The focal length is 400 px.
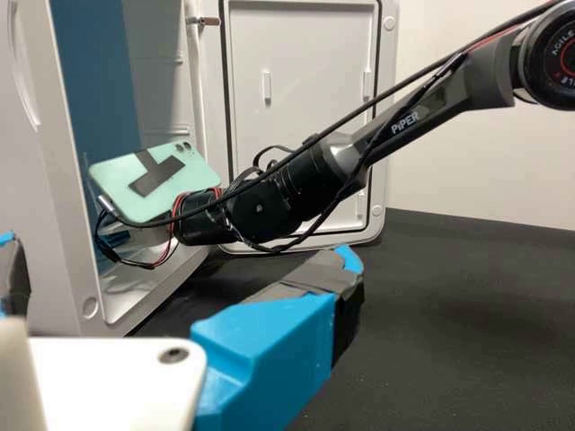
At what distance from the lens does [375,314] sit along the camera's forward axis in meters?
0.442

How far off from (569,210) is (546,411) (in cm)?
46.7

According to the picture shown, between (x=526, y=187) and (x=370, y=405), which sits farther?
(x=526, y=187)

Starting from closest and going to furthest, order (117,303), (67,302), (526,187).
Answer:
(67,302) < (117,303) < (526,187)

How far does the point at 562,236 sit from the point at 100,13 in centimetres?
72.7

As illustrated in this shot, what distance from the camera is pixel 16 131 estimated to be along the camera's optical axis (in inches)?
11.50

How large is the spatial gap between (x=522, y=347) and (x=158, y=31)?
51.9 centimetres

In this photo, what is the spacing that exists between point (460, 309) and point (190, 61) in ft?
1.406

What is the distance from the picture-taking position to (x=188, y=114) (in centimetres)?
51.1

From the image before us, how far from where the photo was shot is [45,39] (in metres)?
0.285

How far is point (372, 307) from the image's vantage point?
0.456 meters

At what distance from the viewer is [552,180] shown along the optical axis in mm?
665

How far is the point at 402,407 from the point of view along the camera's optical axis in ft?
1.046

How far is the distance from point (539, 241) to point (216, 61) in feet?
1.809

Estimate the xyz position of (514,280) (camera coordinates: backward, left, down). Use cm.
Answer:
(-51.8, -29.1, 8.1)

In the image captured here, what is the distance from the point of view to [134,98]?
516mm

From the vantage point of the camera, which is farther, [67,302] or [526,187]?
[526,187]

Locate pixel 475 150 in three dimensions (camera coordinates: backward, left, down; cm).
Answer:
(-70.5, -33.0, -11.6)

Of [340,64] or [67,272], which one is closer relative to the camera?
[67,272]

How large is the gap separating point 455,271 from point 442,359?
0.196 meters

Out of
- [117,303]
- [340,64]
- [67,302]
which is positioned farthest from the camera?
[340,64]

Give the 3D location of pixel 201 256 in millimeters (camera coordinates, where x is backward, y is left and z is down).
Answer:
(-555, 116, 55)

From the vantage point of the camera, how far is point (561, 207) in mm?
669
